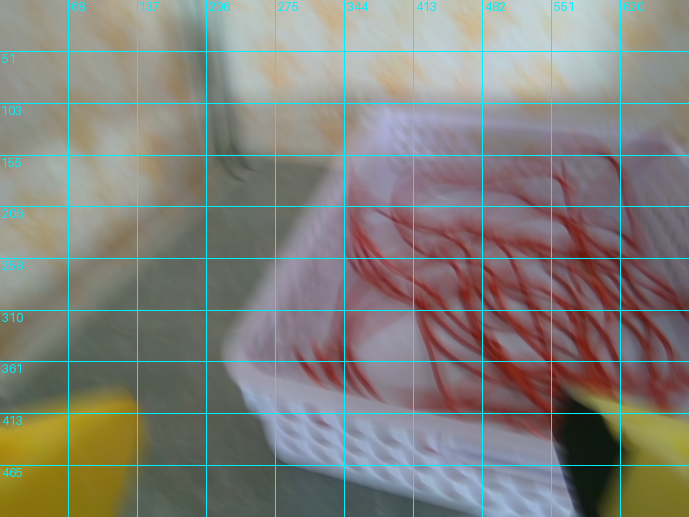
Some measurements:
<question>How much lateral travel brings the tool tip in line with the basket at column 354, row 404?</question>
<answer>right: 0.4 centimeters</answer>
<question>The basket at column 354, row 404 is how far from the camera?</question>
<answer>15.3 centimeters</answer>
